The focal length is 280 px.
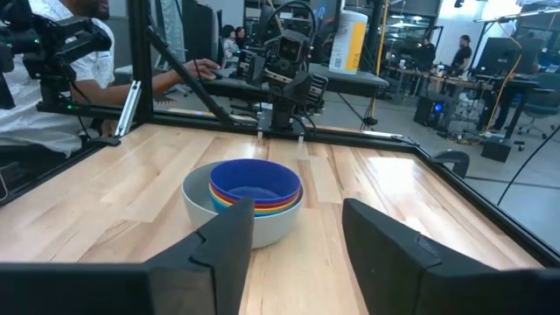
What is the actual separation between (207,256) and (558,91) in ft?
17.43

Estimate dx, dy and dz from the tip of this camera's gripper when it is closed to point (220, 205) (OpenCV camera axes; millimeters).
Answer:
(-78, 36, 230)

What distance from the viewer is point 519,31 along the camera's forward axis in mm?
3784

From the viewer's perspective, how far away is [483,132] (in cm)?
402.0

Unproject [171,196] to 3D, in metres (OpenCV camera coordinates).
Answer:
(-0.169, 0.059, 0.452)

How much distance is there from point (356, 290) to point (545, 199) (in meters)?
3.38

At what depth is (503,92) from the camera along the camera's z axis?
3.92 metres

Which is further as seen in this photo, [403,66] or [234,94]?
[403,66]

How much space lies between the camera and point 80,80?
0.84 metres

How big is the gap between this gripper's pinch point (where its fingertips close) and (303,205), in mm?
372

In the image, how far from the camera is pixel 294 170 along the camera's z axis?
1.981 ft

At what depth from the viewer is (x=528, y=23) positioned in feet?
12.19

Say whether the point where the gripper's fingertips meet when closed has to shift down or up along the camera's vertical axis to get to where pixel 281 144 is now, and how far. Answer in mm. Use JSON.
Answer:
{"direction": "up", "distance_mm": 57}

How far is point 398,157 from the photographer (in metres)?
0.76

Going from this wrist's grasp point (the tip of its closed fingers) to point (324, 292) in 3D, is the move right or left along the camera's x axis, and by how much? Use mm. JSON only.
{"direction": "right", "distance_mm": 40}

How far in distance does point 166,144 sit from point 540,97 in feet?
16.98

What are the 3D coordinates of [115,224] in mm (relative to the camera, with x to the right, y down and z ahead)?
(-213, 85, 372)

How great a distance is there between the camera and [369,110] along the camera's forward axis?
1408mm

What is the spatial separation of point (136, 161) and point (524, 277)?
0.61 metres

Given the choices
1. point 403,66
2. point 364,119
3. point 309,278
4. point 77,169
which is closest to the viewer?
point 309,278

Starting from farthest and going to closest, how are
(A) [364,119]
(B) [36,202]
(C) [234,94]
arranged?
(A) [364,119], (C) [234,94], (B) [36,202]

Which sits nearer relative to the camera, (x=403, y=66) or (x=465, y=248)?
(x=465, y=248)

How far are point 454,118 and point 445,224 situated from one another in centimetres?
446.3

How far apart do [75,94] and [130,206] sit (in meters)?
0.63

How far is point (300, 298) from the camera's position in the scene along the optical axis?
11.74 inches

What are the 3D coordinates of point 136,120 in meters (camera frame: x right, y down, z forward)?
(-0.378, -0.105, 0.756)

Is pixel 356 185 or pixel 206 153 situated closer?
pixel 356 185
